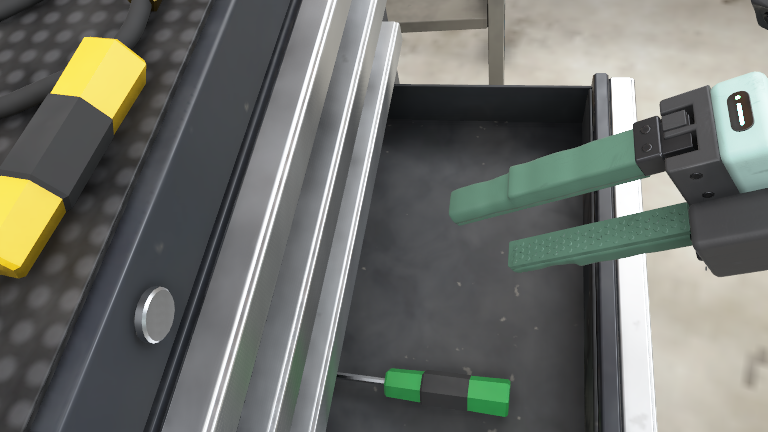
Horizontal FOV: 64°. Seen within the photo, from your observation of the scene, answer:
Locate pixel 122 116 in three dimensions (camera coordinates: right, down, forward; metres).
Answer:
(-0.110, -0.042, 0.260)

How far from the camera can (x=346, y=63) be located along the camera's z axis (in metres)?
0.449

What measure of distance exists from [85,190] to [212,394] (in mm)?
97

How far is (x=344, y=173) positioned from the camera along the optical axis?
1.373ft

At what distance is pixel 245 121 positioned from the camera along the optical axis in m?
0.319

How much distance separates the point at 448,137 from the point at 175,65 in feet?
1.345

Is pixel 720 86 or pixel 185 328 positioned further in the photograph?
pixel 185 328

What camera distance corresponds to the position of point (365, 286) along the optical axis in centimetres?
57.6

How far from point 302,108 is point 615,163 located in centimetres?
16.5

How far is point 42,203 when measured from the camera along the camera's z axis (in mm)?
225

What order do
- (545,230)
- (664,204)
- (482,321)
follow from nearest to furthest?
(482,321) → (545,230) → (664,204)

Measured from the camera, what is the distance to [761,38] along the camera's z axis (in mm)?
1438

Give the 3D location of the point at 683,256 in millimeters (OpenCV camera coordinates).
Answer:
(574, 78, 1187)

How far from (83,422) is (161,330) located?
0.147ft

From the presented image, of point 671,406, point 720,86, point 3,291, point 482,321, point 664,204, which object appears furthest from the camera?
point 664,204

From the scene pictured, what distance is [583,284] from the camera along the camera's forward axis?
0.542 m

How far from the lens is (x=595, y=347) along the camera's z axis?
46.0 cm

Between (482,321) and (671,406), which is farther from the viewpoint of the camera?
(671,406)

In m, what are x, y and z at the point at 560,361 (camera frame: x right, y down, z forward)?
(0.146, 0.120, 0.512)

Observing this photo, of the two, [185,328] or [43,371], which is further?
[185,328]

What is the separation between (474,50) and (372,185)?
45.37 inches

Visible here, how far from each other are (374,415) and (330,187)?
219 millimetres

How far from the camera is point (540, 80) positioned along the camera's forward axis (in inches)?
57.99
